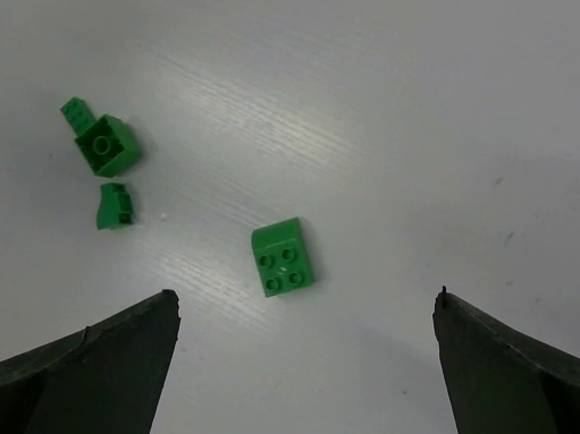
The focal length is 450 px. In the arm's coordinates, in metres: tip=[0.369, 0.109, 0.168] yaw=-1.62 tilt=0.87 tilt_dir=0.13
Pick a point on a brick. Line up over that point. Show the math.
Brick: pixel (284, 257)
Spot straight below the gripper: (361, 269)
Gap right in the image: about -0.048 m
Gap up in the image: about 0.008 m
Image right, in the arm's axes = (cos(yaw), sin(yaw)) = (cos(-1.62), sin(-1.62)) = (-0.049, -0.999)
Image up, in the arm's axes = (-sin(yaw), cos(yaw)) = (0.999, -0.049)
Move = gap right * image right + gap up * image up = -0.048 * (-0.049, -0.999) + 0.008 * (0.999, -0.049) = (0.010, 0.048) m
Goal = tip + move = (0.369, 0.109) + (0.010, 0.048) = (0.379, 0.157) m
Distance to move = sqrt(0.010^2 + 0.048^2) = 0.049 m
Lined up before the move (within 0.02 m)? 0.049 >= 0.02, so no
